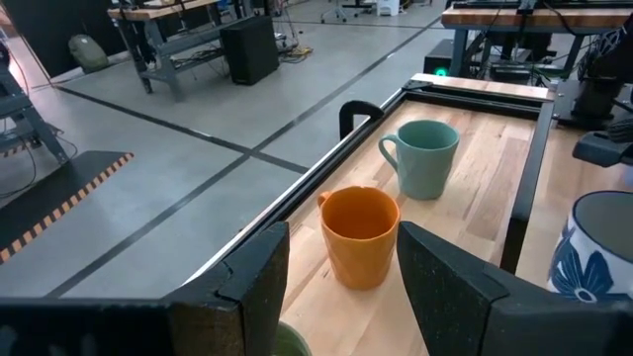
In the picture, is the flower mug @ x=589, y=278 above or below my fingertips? Below
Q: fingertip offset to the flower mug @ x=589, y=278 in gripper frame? Right 190 mm, then down 92 mm, then forward 100 mm
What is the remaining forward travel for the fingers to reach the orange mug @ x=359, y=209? Approximately 259 mm
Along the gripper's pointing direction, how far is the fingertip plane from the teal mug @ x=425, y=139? Approximately 401 mm
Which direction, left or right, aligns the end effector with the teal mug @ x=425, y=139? Right
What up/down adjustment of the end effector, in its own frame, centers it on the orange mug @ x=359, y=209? Down 110 mm
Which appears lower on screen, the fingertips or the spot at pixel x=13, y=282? The spot at pixel x=13, y=282
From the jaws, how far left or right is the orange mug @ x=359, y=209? Right 38 mm
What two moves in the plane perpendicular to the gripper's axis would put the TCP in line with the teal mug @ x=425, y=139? Right 157 mm, then down 56 mm
